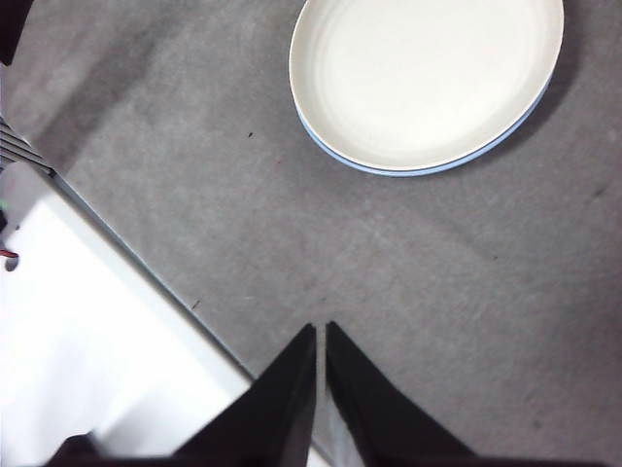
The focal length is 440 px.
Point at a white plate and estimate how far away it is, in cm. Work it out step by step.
Location: (428, 79)
Endpoints: (291, 88), (546, 88)
Size in pixels = 546 - 291 = 255 px
Physical size ~ 19.0 cm
Depth = focal length * physical size / size in pixels = 440 * 19.0 / 255 = 32.8 cm
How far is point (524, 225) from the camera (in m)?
0.305
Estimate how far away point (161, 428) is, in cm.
35.3
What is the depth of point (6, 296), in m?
0.444
